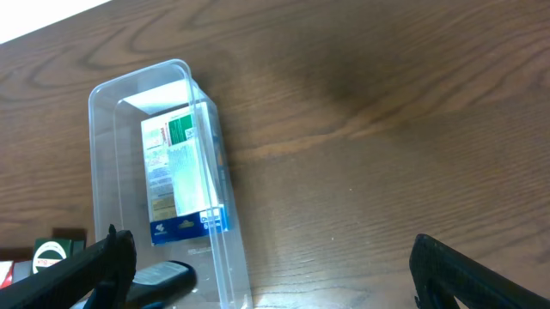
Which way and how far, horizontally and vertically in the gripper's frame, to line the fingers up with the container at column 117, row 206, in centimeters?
The gripper should go 18.3 centimeters to the left and 12.1 centimeters down.
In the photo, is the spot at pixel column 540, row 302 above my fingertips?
No.
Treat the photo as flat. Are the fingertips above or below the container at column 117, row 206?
The fingertips appear below the container at column 117, row 206 in the photo.
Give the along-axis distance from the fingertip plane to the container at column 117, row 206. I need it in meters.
About 0.197 meters.
